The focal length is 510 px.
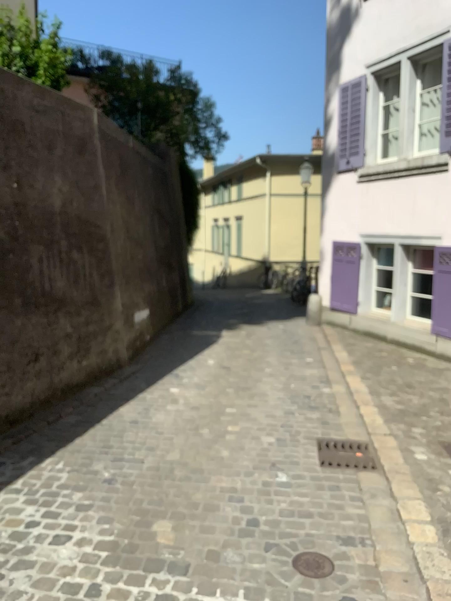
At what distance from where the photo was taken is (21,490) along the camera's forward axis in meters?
2.84

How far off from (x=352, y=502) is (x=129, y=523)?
47.1 inches

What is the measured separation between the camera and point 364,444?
362cm

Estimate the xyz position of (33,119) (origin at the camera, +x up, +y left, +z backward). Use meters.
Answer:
(1.51, 1.64, -4.31)

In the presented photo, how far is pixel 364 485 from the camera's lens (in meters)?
2.98

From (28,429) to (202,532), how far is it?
1833 millimetres

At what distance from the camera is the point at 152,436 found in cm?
367

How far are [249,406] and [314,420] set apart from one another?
0.62 meters

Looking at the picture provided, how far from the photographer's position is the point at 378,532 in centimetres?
250

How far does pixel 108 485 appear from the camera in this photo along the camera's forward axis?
114 inches

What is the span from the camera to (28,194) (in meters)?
4.16

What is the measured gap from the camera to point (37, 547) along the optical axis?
2.32 metres

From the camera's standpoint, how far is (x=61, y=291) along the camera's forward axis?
14.8 ft

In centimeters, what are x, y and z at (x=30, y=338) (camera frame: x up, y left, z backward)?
(-31, 155, -403)

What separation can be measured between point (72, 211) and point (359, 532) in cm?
367

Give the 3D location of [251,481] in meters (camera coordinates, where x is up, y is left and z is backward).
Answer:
(-1.08, -0.15, -3.02)

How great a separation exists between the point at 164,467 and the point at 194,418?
95 centimetres
